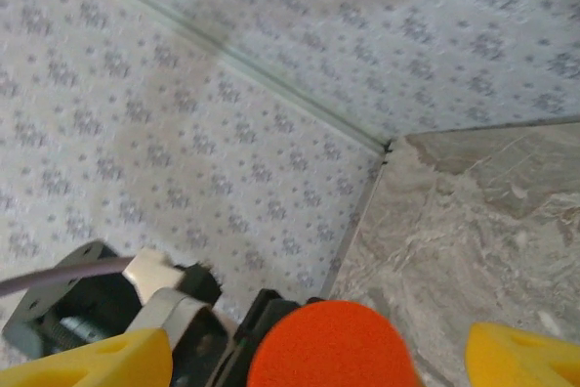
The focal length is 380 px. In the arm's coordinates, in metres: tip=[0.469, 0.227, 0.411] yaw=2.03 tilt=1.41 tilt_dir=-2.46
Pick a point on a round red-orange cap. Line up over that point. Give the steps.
Round red-orange cap: at (332, 371)
Spot straight below the gripper: (400, 373)
Offset right in the picture ≈ -0.014 m
Offset up in the picture ≈ 0.003 m
Picture right, in the arm's axes = (cos(yaw), sin(yaw)) = (cos(2.03), sin(2.03)) = (-0.443, 0.896)
Picture up, in the arm's axes = (-sin(yaw), cos(yaw)) = (-0.896, -0.443)
Move = offset right × picture right + offset up × picture up = -0.014 × (-0.443, 0.896) + 0.003 × (-0.896, -0.443) = (0.004, -0.014) m
Target = tip + move = (0.469, 0.227) + (0.004, -0.014) = (0.473, 0.213) m
Distance to move = √(0.004² + (-0.014)²) = 0.015 m
Lined up to begin with (within 0.02 m)? 0.015 < 0.02, so yes
